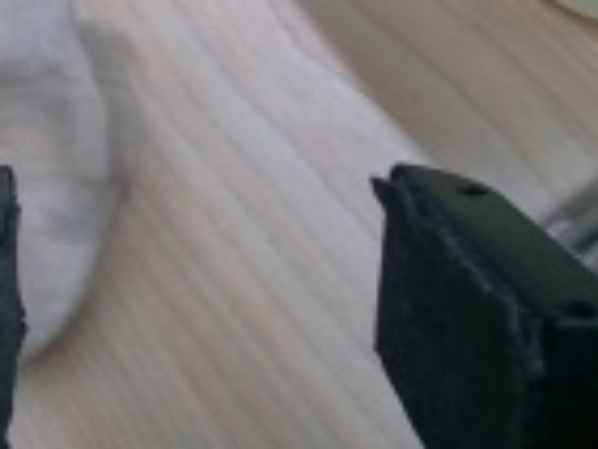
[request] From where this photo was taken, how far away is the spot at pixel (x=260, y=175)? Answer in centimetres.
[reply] 17.6 cm
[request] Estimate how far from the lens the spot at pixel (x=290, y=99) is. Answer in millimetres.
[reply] 181 mm
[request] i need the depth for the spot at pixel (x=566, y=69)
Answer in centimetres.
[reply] 19.1 cm
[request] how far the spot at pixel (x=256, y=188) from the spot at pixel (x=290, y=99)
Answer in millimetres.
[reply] 20 mm
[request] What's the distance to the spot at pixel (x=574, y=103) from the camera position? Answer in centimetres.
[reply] 18.9 cm
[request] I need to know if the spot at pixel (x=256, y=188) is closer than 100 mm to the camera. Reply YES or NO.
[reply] NO
